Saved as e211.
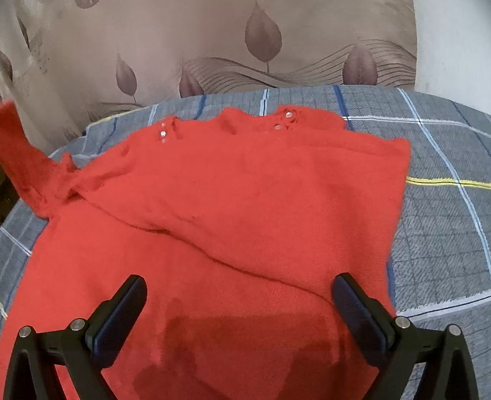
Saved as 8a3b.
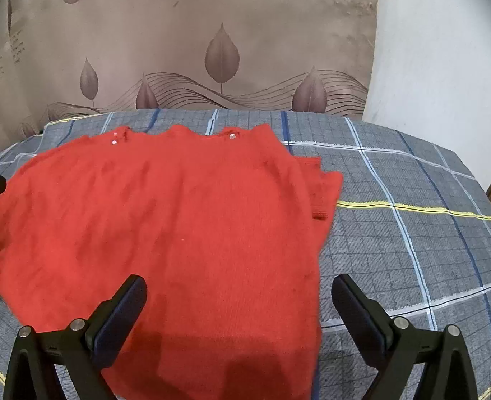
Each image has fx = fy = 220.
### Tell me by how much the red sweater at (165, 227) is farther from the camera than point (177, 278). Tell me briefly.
25 mm behind.

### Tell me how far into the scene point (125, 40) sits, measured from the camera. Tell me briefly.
It's about 261 mm away.

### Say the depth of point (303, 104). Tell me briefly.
Roughly 333 mm.

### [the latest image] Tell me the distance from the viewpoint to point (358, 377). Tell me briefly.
I'd estimate 87 mm.

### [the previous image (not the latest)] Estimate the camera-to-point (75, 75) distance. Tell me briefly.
Its depth is about 329 mm.

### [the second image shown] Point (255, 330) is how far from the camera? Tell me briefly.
I'd estimate 106 mm.

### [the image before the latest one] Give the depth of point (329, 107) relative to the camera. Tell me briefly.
That's 252 mm.

